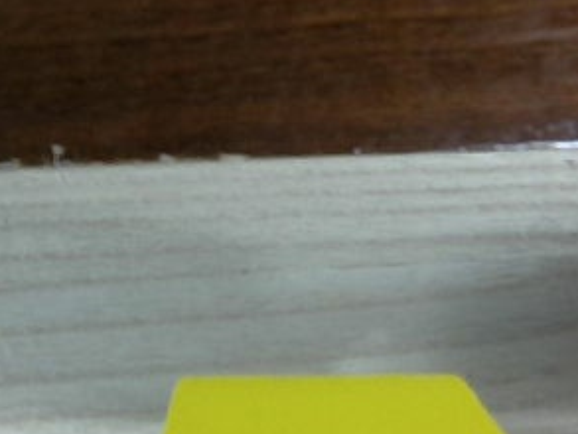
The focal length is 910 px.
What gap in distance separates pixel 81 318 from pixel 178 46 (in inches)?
4.34

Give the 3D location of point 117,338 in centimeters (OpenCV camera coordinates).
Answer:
(-4.6, 3.2, 24.2)

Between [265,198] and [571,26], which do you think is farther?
[265,198]

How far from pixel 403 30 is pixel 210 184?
98mm

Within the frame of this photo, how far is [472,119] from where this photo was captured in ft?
0.516

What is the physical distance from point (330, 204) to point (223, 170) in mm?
30

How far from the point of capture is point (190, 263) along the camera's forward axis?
0.796 feet

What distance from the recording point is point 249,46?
15.4 centimetres

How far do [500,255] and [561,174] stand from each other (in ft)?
0.089

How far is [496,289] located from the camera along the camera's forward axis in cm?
25.0

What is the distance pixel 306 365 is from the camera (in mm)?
247

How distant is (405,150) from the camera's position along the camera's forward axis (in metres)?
0.157

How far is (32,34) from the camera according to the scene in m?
0.151

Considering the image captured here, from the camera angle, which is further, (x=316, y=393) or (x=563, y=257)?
(x=563, y=257)

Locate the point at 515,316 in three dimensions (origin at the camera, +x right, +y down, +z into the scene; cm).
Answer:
(6.1, 2.7, 25.1)

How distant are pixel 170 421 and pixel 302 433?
0.020 meters

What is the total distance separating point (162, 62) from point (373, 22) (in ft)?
0.119

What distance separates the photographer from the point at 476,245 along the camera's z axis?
0.816 ft

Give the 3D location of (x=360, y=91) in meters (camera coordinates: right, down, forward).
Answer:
(0.012, -0.021, 0.156)

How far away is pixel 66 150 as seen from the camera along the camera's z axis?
0.499 feet

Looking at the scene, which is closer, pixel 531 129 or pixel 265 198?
pixel 531 129
